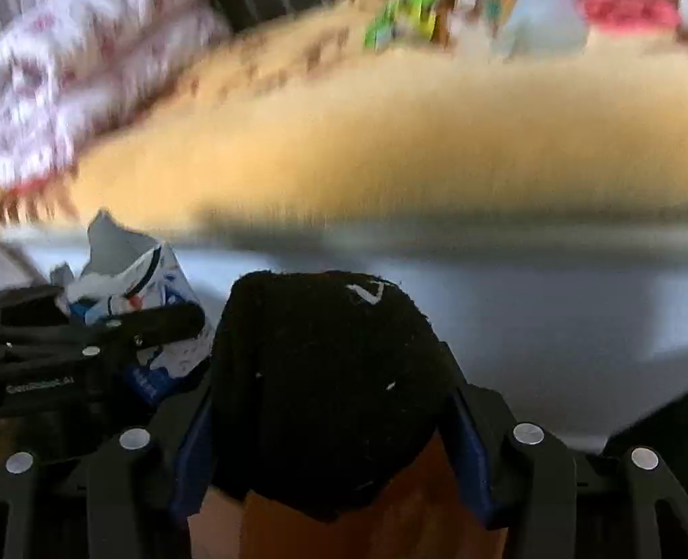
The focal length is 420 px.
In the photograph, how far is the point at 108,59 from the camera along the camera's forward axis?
0.574m

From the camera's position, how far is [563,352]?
1.024ft

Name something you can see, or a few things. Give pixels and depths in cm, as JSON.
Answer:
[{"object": "bed", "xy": [667, 301], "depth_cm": 22.4}, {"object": "folded flowered quilt", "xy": [87, 58], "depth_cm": 52.3}, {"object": "black sock", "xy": [330, 381], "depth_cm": 9.5}, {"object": "carton", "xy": [134, 274], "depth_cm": 16.6}]

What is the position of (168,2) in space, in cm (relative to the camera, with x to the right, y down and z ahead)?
(-36.2, -56.9, 66.1)

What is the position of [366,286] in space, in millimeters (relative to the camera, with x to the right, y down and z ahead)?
(6, 2, 107)

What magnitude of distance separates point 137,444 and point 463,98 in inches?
8.66

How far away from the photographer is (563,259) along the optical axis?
216 mm

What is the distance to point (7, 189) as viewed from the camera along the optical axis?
0.600m

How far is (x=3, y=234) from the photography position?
24.40 inches

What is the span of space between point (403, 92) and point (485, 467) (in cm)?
22.3

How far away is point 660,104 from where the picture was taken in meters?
0.147

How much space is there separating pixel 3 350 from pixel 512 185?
0.759 ft

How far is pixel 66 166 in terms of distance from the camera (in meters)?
0.489

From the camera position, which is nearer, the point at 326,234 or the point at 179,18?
the point at 326,234

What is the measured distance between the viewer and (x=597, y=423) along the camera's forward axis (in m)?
0.378

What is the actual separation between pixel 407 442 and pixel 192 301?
0.134m

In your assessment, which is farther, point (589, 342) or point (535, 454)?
point (589, 342)

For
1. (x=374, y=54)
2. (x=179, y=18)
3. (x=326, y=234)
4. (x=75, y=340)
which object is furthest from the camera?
(x=179, y=18)
